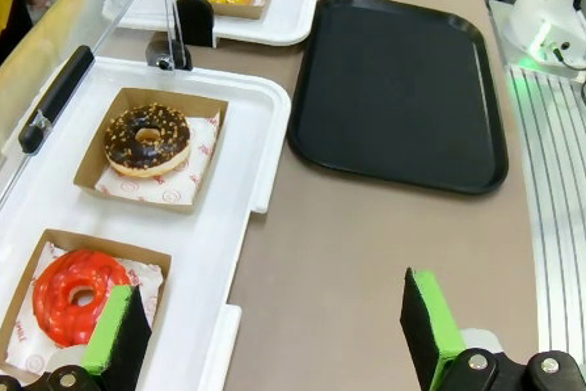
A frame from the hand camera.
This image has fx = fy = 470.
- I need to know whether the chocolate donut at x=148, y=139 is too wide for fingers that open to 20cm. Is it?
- Nope
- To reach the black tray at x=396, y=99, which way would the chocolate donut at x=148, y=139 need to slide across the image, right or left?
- Right
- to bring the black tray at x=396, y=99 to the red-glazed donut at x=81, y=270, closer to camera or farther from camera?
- Closer
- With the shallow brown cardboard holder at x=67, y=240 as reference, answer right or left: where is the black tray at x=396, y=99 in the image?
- Right
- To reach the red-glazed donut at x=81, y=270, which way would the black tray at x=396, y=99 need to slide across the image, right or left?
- Left
